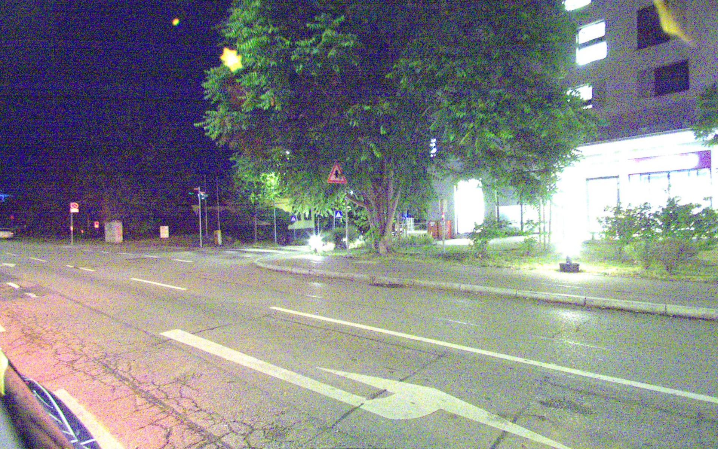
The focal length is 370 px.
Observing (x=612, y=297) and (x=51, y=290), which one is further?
(x=51, y=290)

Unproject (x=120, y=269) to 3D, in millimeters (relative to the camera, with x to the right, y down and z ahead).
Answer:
(-7959, 1521, 12732)

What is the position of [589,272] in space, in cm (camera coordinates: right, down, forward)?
(521, 107, 822)

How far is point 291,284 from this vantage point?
8.91m

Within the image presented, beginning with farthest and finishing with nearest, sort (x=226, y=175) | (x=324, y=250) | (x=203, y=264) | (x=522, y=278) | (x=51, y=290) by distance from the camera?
(x=226, y=175), (x=324, y=250), (x=203, y=264), (x=51, y=290), (x=522, y=278)

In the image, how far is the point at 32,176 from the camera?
4460 centimetres

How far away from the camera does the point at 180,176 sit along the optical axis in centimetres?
3086

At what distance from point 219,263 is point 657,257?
13490 mm

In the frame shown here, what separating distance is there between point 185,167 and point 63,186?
1478 cm

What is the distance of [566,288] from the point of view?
6.97 metres

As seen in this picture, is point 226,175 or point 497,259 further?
point 226,175

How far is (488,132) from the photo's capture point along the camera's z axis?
801 cm

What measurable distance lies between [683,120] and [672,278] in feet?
32.8

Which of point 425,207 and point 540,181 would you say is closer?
point 540,181

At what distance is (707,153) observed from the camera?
15.4 meters

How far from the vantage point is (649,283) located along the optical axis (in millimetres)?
6958

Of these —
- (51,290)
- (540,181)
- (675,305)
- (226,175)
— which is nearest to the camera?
(675,305)

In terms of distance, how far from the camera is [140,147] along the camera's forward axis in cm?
3411

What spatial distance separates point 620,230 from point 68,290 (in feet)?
46.3

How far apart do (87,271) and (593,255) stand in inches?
621

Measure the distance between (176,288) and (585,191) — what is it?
19083 millimetres

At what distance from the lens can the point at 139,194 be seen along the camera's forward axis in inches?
1120

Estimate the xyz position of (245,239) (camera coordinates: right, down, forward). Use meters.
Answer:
(-11.09, 1.63, 38.28)
